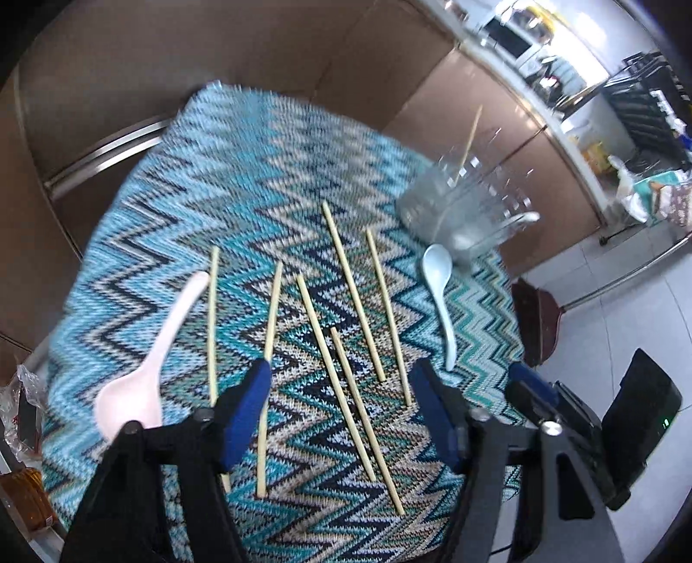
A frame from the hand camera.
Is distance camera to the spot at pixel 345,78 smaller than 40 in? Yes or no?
yes
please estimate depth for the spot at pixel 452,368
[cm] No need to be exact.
Estimated at 28 cm.
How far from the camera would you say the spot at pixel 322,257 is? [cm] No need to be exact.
26 cm or so.
